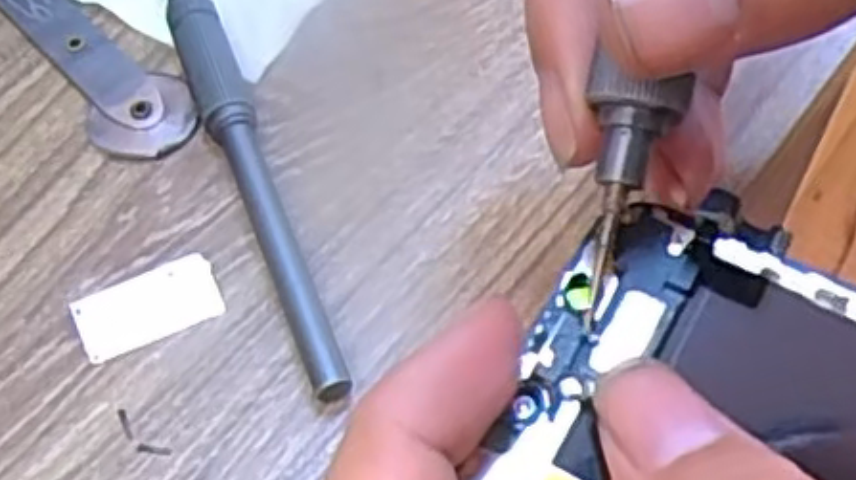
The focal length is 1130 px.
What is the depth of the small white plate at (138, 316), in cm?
24.7
